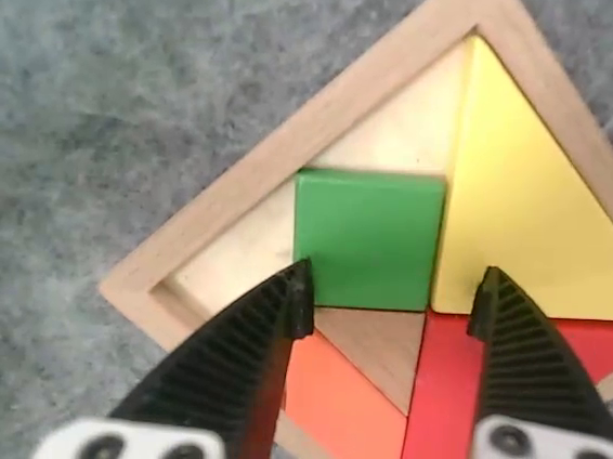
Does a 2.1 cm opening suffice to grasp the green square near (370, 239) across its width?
no
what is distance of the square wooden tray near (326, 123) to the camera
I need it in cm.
11.8 cm
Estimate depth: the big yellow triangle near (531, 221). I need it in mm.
127 mm
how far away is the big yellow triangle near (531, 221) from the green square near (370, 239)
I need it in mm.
41 mm
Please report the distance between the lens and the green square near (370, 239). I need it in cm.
12.7 cm
